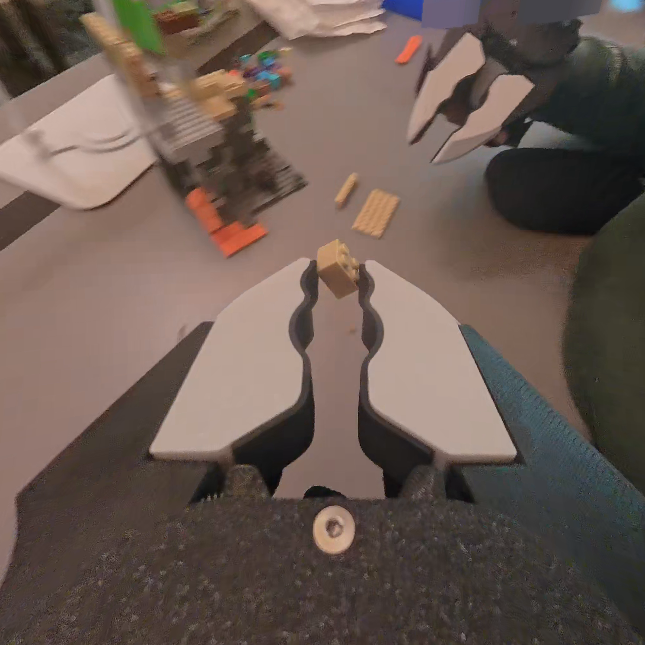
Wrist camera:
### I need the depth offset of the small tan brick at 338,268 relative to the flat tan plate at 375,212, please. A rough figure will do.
roughly -25 centimetres

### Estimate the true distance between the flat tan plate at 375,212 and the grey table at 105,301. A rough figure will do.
roughly 28 centimetres

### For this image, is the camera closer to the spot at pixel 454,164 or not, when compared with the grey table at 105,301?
no

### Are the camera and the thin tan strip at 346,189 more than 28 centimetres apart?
yes

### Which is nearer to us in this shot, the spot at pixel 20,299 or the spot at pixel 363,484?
the spot at pixel 363,484

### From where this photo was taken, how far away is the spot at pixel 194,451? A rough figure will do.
roughly 7 centimetres

